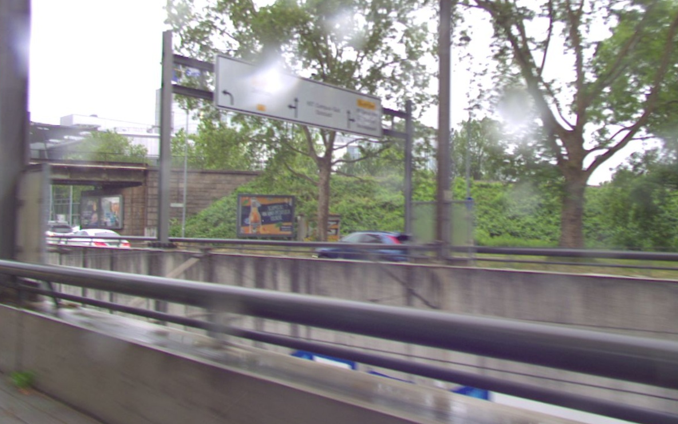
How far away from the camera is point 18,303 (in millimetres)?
28070

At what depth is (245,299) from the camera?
15730mm

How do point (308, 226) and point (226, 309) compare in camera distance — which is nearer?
point (226, 309)

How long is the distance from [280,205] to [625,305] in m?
31.7

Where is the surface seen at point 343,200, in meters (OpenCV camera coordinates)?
(0.36, -0.93, 47.68)

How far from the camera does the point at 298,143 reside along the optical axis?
4069 centimetres

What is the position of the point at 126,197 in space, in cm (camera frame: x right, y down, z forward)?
(-1782, -123, 4919)

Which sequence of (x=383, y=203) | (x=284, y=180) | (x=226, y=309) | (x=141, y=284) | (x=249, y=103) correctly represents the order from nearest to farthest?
(x=226, y=309)
(x=141, y=284)
(x=249, y=103)
(x=284, y=180)
(x=383, y=203)

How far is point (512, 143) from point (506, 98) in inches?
92.3

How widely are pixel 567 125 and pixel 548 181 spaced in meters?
2.66

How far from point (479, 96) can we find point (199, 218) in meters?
25.6

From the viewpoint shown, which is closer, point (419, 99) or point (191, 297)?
point (191, 297)

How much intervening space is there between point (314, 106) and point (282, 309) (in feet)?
36.3

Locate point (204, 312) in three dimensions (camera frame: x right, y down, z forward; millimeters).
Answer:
(-3948, 2882, 17113)

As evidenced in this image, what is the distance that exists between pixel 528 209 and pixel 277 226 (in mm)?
22945

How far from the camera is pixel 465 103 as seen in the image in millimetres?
27871

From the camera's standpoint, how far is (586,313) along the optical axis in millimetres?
9255

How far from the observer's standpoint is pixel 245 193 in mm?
47933

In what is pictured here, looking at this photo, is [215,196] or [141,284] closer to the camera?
[141,284]

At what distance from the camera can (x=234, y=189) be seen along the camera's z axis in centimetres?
4942

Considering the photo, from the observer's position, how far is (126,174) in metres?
49.0

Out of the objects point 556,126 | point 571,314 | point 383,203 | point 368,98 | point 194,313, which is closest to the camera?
point 571,314

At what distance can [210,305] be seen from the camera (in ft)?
55.4
